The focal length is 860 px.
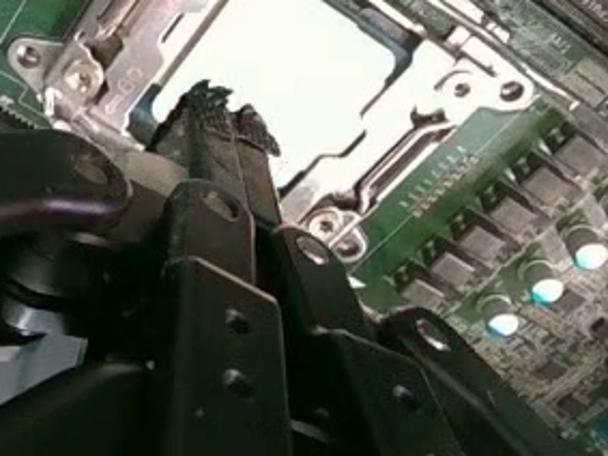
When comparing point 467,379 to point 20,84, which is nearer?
point 467,379

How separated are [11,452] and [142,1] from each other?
124 mm

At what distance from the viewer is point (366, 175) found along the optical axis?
0.677 ft

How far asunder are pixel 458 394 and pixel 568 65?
11.0cm

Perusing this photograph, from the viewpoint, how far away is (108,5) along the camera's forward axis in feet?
0.571

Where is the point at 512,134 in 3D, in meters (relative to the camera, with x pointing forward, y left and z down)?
(0.209, -0.047, -0.022)

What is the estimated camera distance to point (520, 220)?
0.216 meters

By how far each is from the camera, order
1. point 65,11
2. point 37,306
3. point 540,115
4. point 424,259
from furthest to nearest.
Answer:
point 424,259
point 540,115
point 65,11
point 37,306

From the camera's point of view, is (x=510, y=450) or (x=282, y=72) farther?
(x=282, y=72)

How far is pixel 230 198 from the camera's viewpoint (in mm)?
125

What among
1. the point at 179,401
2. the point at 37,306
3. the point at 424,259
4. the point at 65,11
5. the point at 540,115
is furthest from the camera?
the point at 424,259

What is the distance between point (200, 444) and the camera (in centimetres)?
7.3

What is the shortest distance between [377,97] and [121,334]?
10.4 centimetres

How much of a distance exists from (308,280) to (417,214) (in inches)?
4.16

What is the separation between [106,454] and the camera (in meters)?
0.075

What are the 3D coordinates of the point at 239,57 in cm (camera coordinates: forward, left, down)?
(18.2, 1.4, -3.7)

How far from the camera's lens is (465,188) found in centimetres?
21.7

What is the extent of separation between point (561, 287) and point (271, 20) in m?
0.104

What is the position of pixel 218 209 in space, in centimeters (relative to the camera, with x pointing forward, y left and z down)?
(12.1, 1.2, -0.3)

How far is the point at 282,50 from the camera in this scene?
18.2 cm

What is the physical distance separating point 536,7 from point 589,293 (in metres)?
0.087

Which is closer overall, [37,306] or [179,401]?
[179,401]

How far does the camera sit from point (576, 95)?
204mm
